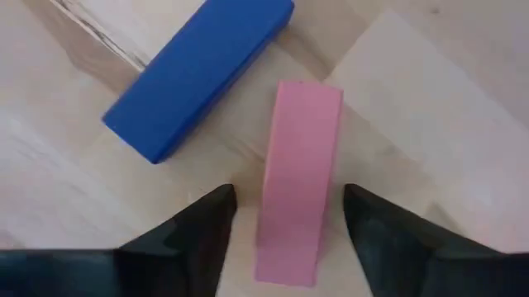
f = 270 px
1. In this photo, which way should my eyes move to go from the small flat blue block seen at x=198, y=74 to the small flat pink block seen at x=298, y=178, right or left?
Right
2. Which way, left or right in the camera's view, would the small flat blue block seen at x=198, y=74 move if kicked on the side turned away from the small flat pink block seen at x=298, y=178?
Right
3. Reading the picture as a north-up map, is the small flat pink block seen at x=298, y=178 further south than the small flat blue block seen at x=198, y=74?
Yes
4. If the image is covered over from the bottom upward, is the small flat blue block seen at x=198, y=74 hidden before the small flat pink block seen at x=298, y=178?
No
